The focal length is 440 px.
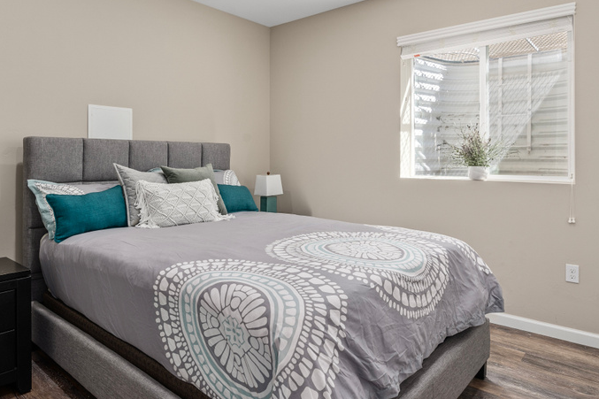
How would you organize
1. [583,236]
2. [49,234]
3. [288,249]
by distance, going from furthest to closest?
[583,236]
[49,234]
[288,249]

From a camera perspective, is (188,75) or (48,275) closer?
(48,275)

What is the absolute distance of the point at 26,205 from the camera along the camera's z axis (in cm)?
265

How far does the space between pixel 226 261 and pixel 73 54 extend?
7.01ft

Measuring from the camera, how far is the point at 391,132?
3.77 meters

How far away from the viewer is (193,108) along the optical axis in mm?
3819

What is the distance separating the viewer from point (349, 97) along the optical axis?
3999mm

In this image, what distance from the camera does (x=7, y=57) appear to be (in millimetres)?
2608

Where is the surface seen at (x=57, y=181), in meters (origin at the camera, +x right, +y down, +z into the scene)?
(-1.58, -0.12, 2.76)

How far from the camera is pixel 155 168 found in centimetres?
330

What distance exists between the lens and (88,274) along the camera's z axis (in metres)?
2.14

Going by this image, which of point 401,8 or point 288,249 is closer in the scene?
point 288,249

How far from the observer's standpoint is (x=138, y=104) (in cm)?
337

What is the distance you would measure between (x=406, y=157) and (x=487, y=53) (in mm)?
1015

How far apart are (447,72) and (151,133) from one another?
2.48 meters

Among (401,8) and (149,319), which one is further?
(401,8)

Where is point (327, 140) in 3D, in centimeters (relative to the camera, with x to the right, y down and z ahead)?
(26, -58, 417)

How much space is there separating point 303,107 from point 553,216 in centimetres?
235

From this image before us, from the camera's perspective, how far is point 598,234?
9.57 ft

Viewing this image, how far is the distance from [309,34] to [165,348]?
3419mm

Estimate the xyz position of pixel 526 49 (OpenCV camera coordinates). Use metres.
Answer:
(1.64, -1.09, 3.16)

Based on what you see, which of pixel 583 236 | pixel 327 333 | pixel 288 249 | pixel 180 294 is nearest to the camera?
pixel 327 333

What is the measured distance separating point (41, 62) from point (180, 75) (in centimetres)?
117
